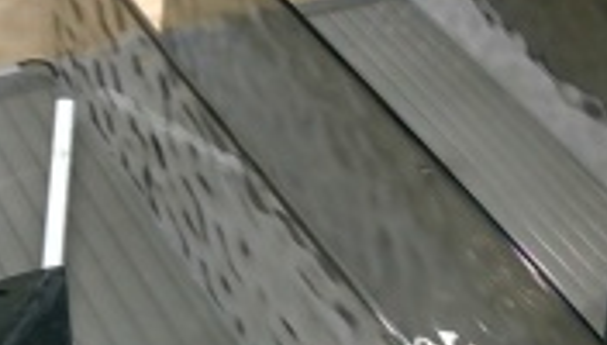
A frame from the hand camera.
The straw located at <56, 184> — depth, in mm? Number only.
269
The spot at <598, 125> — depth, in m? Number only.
0.353
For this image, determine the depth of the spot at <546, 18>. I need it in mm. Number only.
364
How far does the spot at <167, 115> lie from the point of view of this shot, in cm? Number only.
24.3
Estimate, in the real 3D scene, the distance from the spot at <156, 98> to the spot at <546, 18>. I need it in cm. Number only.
20.6
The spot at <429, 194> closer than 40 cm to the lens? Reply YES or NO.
YES
